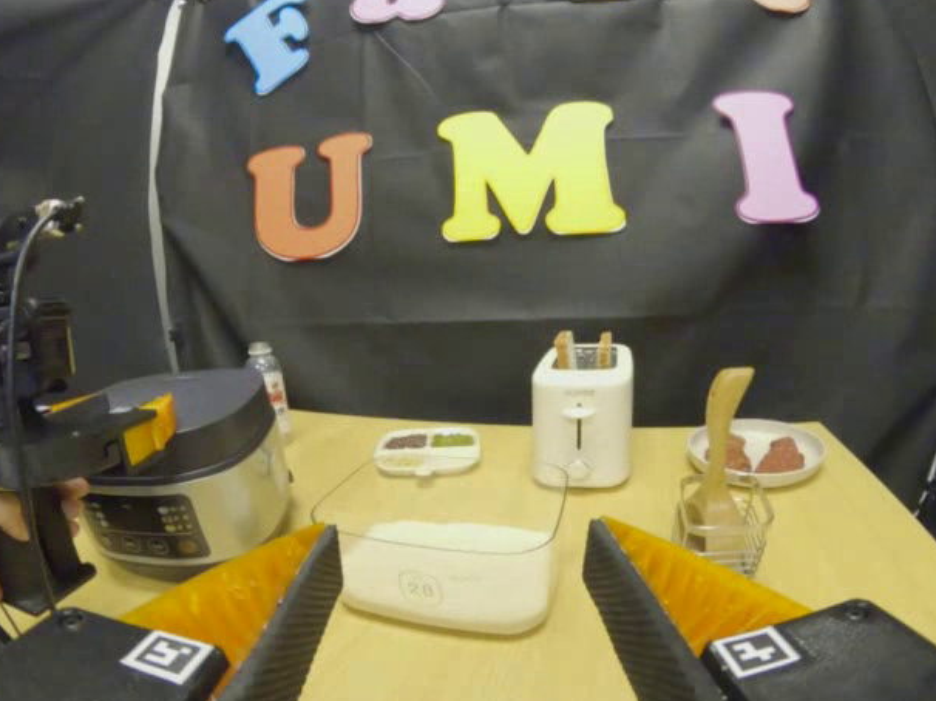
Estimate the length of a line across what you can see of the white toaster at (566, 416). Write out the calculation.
Physical size ≈ 12.5 cm
Opposite edges: (532, 416), (630, 416)
Apparent size = 630 − 532 = 98 px
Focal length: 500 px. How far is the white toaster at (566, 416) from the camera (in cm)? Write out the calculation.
Depth = focal length × physical size ÷ apparent size = 500 × 12.5 ÷ 98 = 63.8 cm
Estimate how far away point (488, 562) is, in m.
0.380
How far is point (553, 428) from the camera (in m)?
0.602
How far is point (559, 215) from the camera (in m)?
0.900
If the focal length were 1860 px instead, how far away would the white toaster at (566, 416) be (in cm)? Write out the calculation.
Depth = focal length × physical size ÷ apparent size = 1860 × 12.5 ÷ 98 = 237.2 cm
